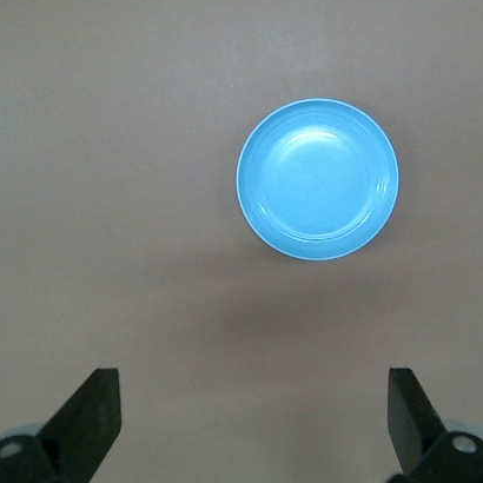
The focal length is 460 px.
- lateral and vertical end effector move to the blue plate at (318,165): right 5.3 cm; up 7.6 cm
- the blue plate along-axis offset from the jaw tips: 41.5 cm
